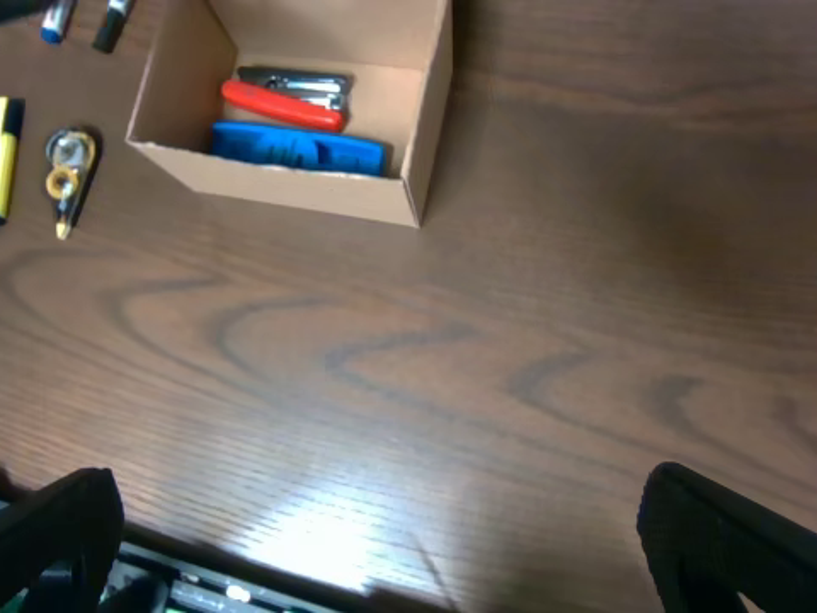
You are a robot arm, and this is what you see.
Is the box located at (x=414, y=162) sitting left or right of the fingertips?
Right
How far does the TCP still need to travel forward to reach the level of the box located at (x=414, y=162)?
Roughly 28.1 cm
